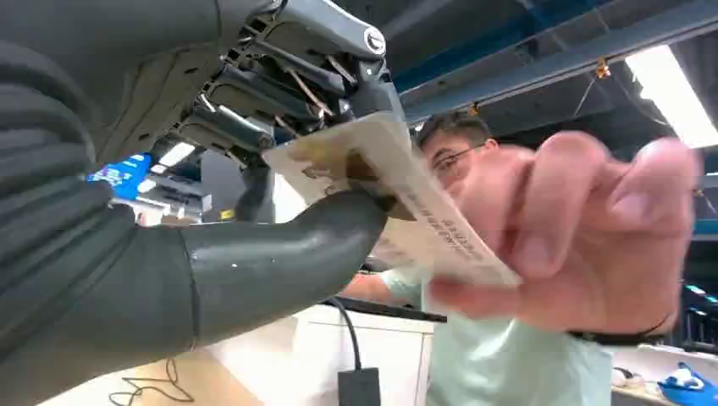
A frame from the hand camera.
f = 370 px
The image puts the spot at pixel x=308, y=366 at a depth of 39.4 cm.
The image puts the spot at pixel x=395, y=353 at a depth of 46.3 cm.
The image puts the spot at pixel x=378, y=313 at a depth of 45.3 cm.
